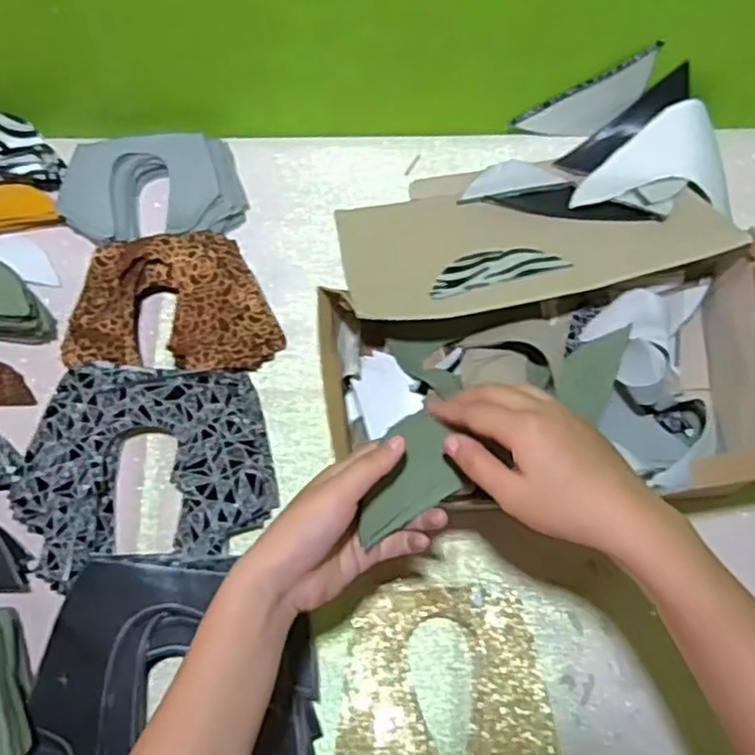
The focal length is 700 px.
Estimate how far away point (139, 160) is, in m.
0.668
